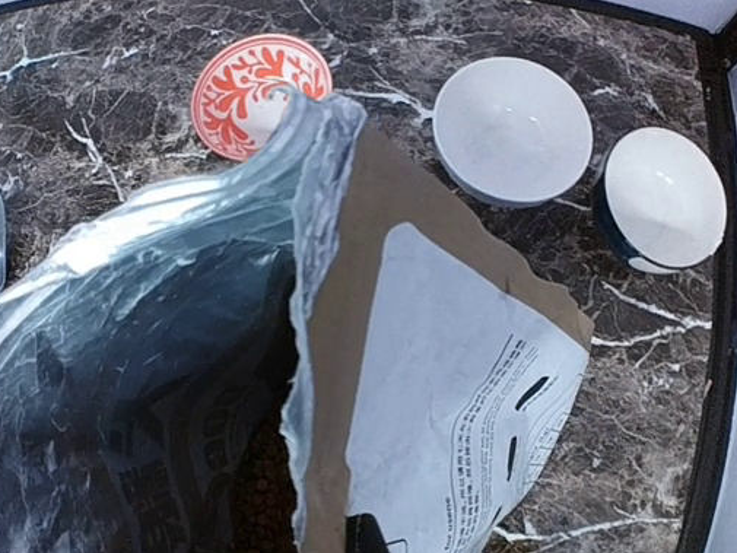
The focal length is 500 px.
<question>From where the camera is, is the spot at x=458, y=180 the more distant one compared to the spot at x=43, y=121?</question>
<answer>No</answer>
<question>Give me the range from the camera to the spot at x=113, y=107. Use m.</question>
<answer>About 0.436 metres</answer>
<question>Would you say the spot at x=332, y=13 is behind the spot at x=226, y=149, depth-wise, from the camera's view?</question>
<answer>Yes</answer>
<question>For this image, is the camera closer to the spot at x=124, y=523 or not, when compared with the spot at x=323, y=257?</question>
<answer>No</answer>
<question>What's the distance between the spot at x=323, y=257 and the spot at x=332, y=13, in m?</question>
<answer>About 0.424 metres</answer>
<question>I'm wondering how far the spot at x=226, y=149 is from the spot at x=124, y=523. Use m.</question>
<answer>About 0.287 metres</answer>
